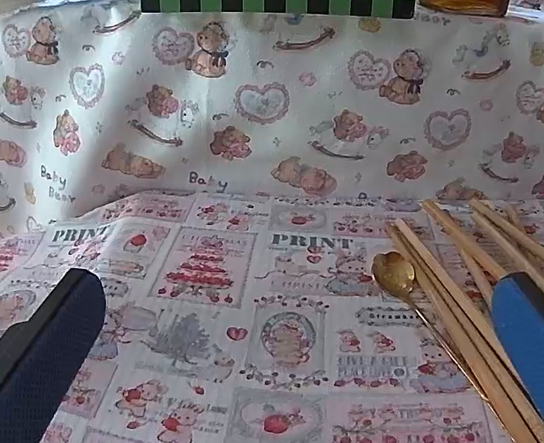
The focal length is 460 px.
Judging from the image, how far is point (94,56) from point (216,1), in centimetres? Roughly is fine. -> Roughly 11 cm.
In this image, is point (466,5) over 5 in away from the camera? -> yes
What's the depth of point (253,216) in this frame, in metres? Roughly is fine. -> Maybe 0.33 m.
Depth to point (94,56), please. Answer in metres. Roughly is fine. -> It's about 0.30 m away.
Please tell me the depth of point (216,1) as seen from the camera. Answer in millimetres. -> The camera is 256 mm from point (216,1).
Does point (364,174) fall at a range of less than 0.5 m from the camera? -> yes
